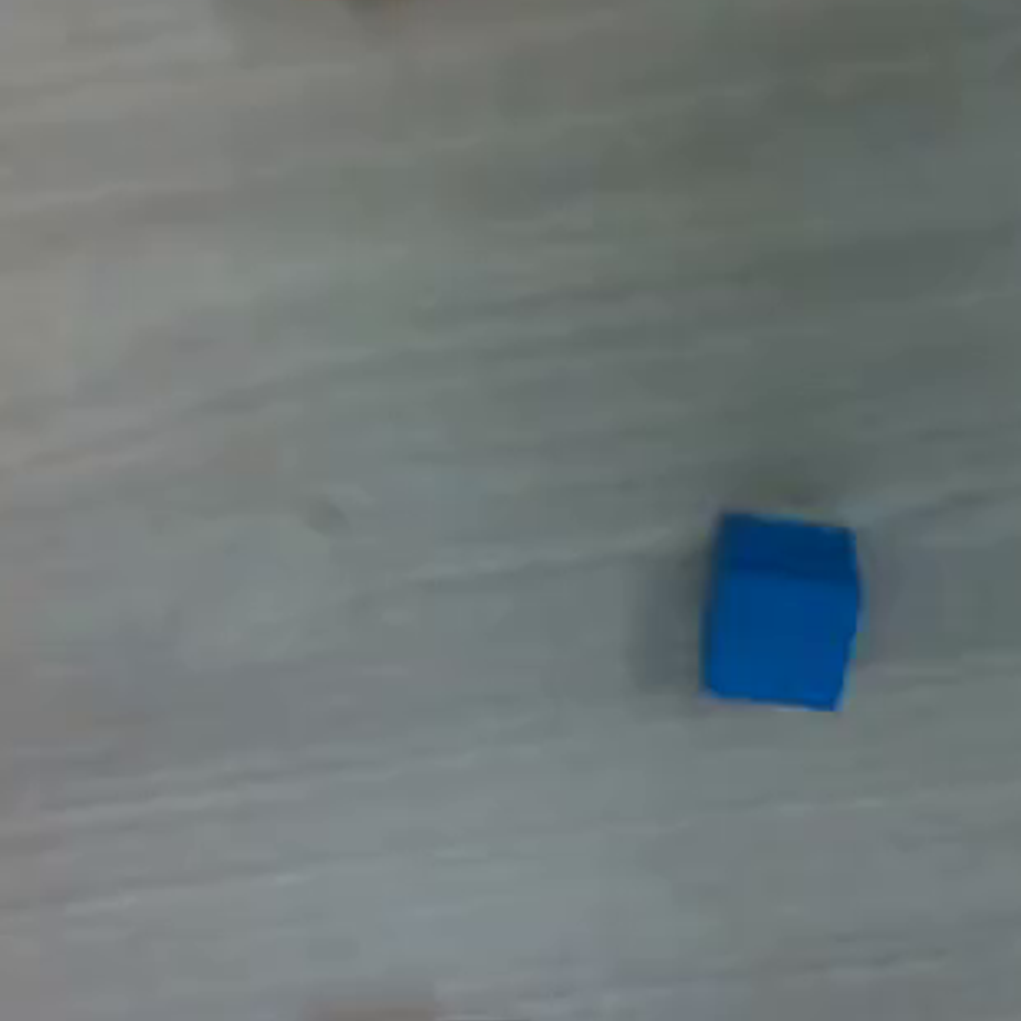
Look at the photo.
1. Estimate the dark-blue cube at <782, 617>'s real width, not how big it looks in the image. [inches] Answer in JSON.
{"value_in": 1.0}
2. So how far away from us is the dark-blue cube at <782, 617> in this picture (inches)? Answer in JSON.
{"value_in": 13.9}
